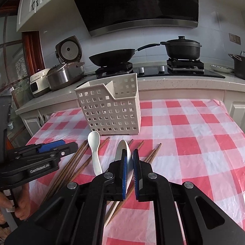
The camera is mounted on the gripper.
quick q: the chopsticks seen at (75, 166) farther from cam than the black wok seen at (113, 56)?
No

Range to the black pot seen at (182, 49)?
48.9 centimeters

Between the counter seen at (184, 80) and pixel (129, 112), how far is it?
29.5 centimeters

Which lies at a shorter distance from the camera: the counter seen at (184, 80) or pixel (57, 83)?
The counter seen at (184, 80)

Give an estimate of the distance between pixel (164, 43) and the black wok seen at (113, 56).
31.3 centimeters

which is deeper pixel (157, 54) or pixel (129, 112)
Pixel (157, 54)

